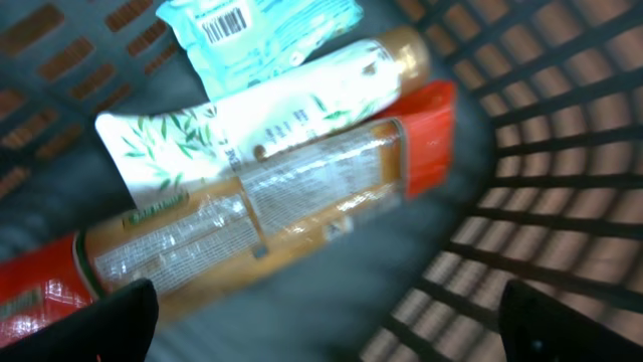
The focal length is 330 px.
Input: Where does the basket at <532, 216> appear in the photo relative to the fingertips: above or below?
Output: Above
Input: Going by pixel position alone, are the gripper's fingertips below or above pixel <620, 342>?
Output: Above
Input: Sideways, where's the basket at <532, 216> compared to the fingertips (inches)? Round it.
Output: Right 6 in
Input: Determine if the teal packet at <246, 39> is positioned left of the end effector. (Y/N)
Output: Y
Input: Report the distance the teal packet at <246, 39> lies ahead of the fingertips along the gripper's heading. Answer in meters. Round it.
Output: Approx. 0.14 m
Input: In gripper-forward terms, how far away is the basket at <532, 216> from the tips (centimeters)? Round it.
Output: Approx. 11 cm
